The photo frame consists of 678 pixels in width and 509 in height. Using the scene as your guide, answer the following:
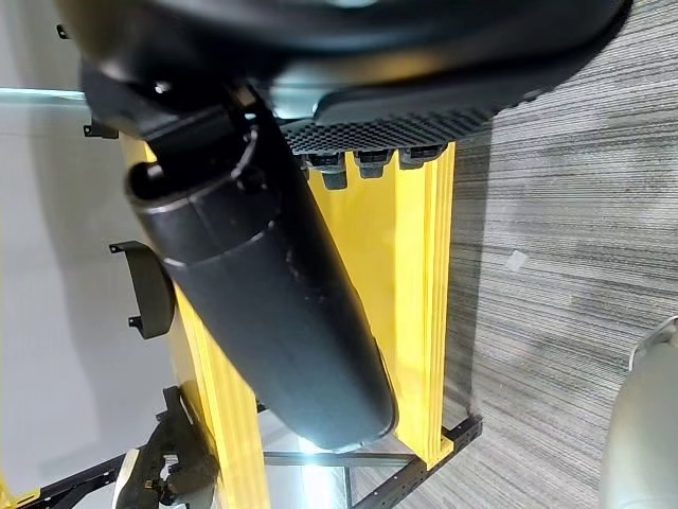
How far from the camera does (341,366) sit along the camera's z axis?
7.6cm

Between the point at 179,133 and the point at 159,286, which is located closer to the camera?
the point at 179,133

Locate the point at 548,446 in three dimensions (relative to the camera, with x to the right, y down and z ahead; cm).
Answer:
(41.3, 35.8, 62.3)

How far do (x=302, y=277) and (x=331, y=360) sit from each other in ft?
0.074

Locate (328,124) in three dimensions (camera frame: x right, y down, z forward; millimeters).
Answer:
(-2, -29, 67)

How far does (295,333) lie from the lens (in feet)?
0.225

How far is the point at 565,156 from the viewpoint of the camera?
1.656ft

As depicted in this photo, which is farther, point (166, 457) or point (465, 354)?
point (465, 354)

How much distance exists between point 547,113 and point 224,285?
625mm

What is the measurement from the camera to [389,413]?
0.096m

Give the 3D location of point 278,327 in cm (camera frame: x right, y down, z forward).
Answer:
(-1.3, 1.3, 6.7)

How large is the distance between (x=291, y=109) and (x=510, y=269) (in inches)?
25.66

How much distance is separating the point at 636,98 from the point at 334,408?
0.586 meters

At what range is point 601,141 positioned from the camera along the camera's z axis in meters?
0.464

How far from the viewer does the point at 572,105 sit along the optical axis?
483 mm

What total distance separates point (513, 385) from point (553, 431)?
99 millimetres

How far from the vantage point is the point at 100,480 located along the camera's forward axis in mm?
666

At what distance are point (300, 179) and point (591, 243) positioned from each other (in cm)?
59.7

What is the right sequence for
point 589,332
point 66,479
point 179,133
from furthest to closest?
point 66,479 → point 589,332 → point 179,133

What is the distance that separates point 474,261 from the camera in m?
0.674

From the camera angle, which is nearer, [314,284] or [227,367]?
[314,284]

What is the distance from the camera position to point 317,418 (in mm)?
83

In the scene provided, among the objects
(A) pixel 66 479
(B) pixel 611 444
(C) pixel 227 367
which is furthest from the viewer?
(A) pixel 66 479
